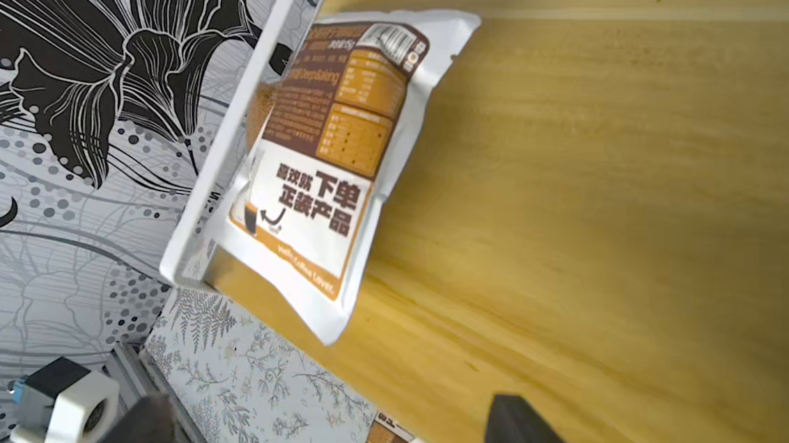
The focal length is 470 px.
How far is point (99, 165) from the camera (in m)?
0.714
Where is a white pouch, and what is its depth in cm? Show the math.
Position in the image: (310, 187)
Endpoints: (273, 284), (393, 13)
Apparent span = sqrt((393 - 273)^2 + (284 - 13)^2) = 296 px
True span ≈ 10.5 cm
Distance = focal length * true span / apparent span = 470 * 10.5 / 296 = 16.7 cm
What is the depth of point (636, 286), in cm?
12.1
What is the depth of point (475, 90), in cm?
17.3
